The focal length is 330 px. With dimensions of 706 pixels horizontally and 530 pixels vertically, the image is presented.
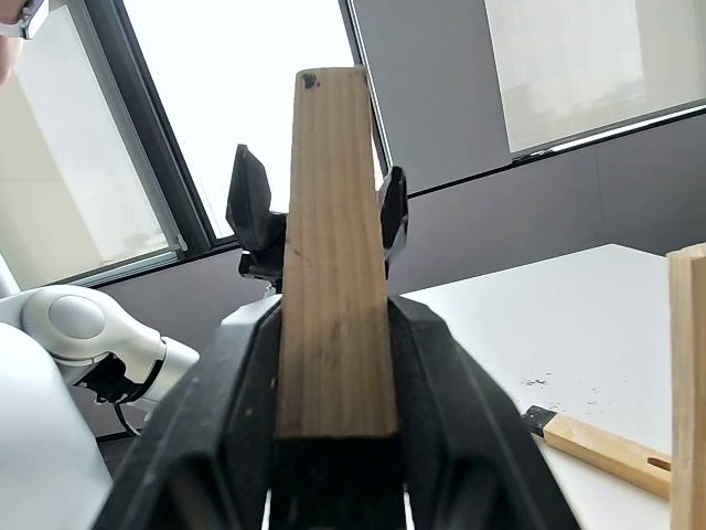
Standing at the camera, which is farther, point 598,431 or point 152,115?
point 152,115

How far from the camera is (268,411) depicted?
0.077 meters

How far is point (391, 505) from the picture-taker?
0.254 ft

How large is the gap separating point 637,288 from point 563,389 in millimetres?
319

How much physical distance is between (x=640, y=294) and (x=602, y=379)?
0.260 meters

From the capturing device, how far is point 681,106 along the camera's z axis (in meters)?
1.316

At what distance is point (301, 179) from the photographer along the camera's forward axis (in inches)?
4.65

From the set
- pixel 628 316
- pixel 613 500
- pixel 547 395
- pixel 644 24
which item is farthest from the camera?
pixel 644 24

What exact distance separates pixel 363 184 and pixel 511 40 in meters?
1.680

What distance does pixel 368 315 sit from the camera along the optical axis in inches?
3.77

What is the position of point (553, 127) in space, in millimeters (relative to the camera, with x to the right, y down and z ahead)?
(881, -660, 1414)

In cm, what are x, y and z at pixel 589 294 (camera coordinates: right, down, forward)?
(46.4, 1.9, 63.4)

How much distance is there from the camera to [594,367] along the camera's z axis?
0.454 m

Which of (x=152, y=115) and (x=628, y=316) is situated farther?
(x=152, y=115)

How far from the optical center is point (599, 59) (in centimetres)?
133.0

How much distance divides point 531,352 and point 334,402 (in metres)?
0.532

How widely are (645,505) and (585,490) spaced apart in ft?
0.148

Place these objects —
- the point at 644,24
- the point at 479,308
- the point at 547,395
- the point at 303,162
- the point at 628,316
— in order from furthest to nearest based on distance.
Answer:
the point at 644,24
the point at 479,308
the point at 628,316
the point at 547,395
the point at 303,162

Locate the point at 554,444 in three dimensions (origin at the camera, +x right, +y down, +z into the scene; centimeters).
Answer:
(22.7, 17.3, 36.2)

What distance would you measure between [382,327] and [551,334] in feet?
1.873

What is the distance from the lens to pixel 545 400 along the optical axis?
427 millimetres

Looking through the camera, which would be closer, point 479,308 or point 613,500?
point 613,500

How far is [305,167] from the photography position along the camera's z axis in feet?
0.390
